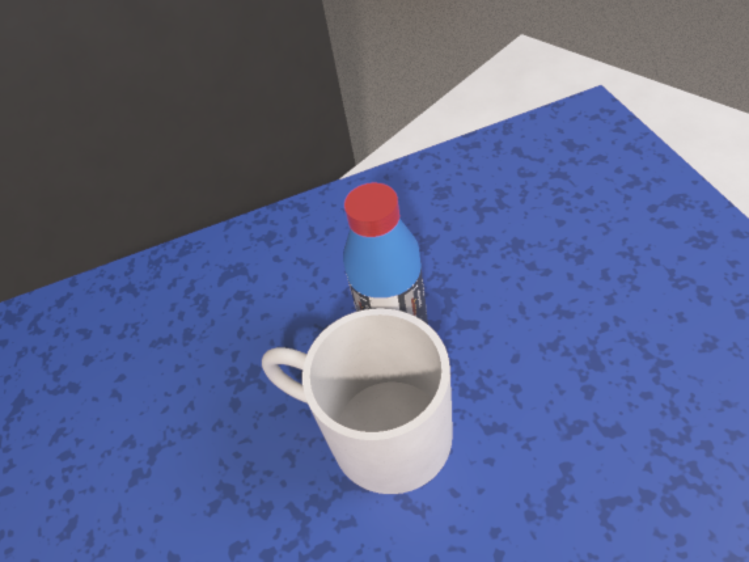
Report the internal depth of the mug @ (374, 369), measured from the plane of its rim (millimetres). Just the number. 80
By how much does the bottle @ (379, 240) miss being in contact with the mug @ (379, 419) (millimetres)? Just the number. 5
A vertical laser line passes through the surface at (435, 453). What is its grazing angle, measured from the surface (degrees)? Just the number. 2
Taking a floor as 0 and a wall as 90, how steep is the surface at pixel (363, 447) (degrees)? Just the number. 89
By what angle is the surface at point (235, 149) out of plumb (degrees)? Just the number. 0
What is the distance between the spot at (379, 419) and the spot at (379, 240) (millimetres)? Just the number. 136
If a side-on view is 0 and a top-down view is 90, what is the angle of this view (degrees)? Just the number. 52
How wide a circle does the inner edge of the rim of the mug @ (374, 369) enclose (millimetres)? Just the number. 75
